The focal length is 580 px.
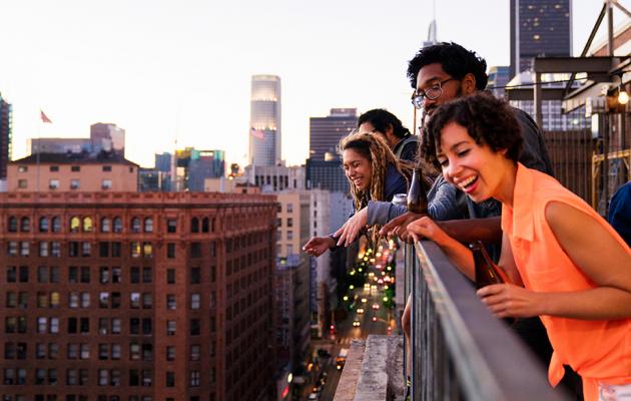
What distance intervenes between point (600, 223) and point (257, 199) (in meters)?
72.8

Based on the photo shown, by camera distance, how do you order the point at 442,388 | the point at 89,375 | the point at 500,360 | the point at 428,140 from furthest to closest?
1. the point at 89,375
2. the point at 428,140
3. the point at 442,388
4. the point at 500,360

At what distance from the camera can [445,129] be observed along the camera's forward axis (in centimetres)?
267

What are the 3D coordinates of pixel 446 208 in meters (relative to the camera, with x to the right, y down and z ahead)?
(0.81, 0.05, 3.57)

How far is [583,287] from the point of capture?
2.29 m

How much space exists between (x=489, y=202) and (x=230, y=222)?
196 ft

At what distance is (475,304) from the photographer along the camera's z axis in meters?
1.31

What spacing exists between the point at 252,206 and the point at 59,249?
23.1m

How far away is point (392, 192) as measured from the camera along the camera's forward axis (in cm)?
509

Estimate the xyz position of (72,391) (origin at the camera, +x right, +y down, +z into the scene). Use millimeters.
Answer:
(-22709, 17840, 53781)

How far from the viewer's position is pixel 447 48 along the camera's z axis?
402 cm

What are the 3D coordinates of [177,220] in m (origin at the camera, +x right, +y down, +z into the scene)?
(-13.67, 1.94, 57.09)

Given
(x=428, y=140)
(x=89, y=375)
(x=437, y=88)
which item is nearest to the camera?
(x=428, y=140)

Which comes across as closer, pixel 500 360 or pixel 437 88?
pixel 500 360

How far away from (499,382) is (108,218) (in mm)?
61304

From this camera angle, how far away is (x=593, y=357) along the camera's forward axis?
7.82ft

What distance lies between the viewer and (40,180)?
68.4m

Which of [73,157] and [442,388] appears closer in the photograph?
[442,388]

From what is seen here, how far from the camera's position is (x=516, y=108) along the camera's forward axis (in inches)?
128

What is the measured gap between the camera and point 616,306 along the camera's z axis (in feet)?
7.09

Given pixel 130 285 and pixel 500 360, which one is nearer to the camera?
pixel 500 360

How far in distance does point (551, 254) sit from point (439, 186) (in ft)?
4.99

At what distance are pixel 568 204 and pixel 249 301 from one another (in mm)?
68459
